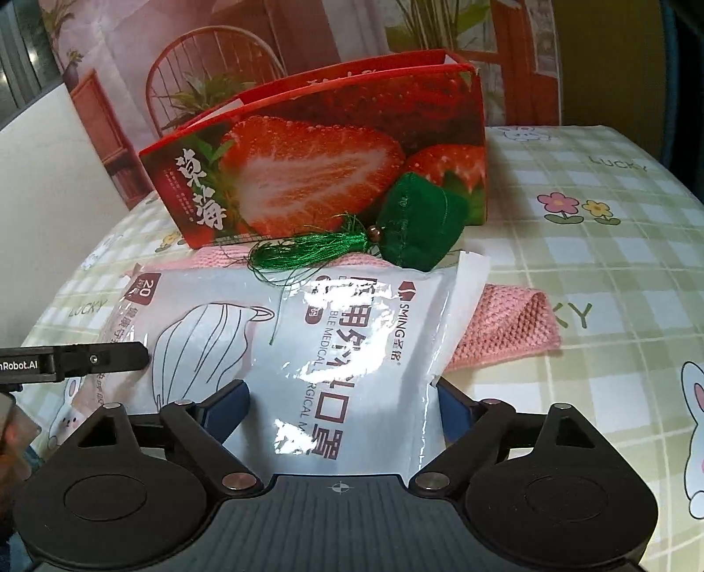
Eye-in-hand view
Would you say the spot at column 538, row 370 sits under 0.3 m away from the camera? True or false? True.
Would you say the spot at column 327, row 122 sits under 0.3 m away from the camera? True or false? True.
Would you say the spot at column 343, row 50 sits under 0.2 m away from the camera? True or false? False.
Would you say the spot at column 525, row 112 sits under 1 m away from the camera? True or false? True.
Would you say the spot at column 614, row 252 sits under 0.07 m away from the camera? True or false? False.
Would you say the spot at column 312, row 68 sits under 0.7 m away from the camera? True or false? True.
